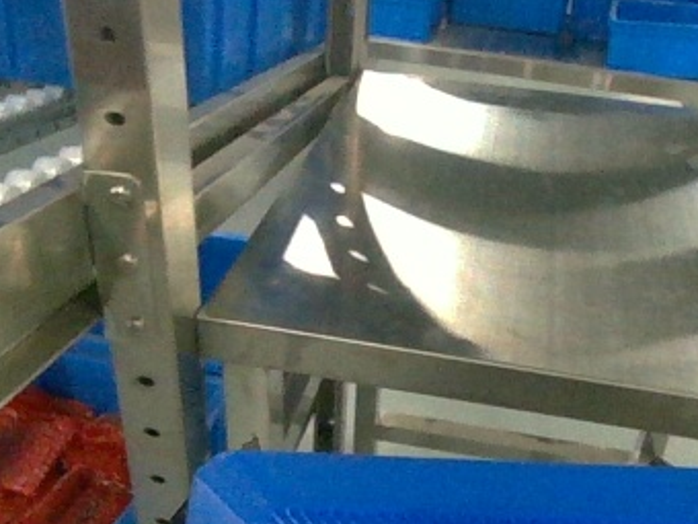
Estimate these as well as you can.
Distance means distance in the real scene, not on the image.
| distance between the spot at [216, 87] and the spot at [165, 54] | 41.0 centimeters |
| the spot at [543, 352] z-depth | 58.3 centimeters |
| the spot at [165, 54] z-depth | 49.0 centimeters |
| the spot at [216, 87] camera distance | 89.4 centimeters |
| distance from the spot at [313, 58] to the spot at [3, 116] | 41.2 centimeters |
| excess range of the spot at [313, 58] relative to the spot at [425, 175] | 22.6 centimeters |
